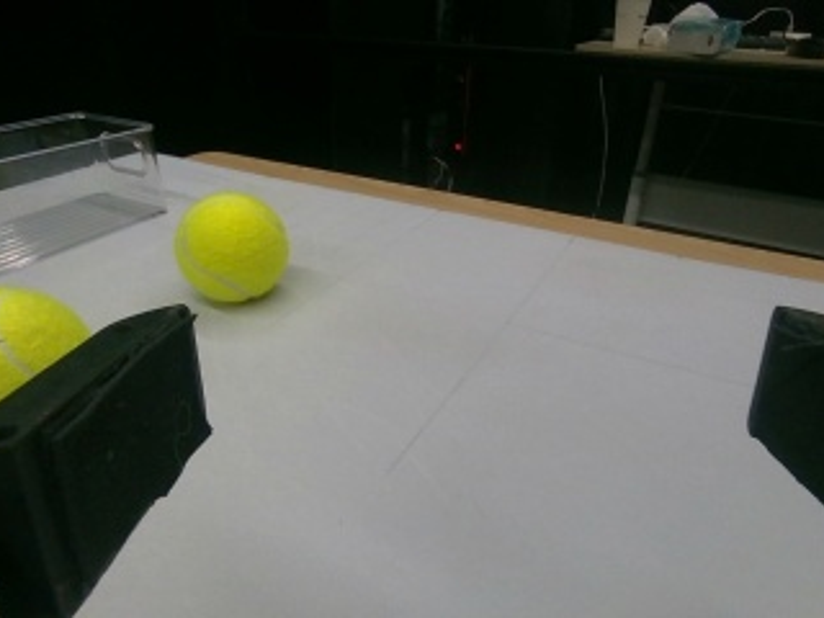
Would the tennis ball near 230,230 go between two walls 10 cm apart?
yes
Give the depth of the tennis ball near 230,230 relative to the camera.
Roughly 31 cm from the viewpoint.
